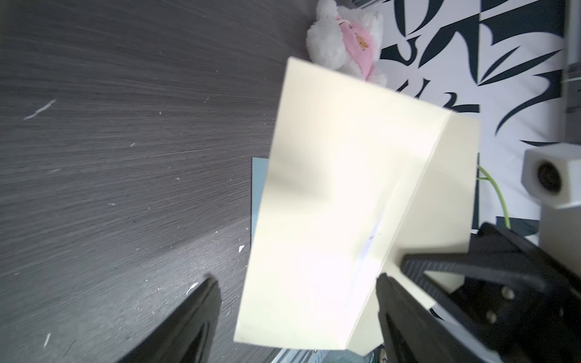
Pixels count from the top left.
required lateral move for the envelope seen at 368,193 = right
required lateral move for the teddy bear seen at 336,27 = right
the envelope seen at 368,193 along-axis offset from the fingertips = 5 cm
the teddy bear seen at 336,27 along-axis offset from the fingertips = 34 cm
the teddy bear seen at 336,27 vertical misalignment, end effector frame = 14 cm up
